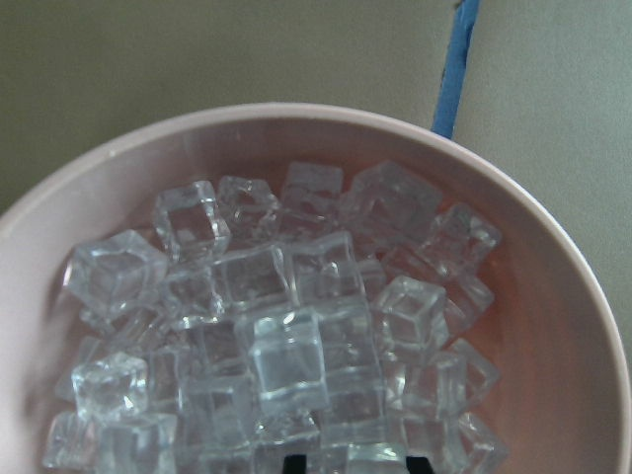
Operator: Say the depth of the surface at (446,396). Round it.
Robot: I'd say 17 cm.
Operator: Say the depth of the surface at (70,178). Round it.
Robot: I'd say 11 cm.
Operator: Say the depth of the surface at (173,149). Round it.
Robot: I'd say 12 cm.
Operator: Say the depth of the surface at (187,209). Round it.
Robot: I'd say 16 cm.
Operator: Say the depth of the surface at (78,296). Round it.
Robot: I'd say 16 cm.
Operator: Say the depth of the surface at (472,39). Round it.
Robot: I'd say 21 cm.
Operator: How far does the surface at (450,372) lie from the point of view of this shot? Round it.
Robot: Estimated at 17 cm.
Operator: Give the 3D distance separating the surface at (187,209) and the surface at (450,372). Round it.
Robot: That's roughly 11 cm.
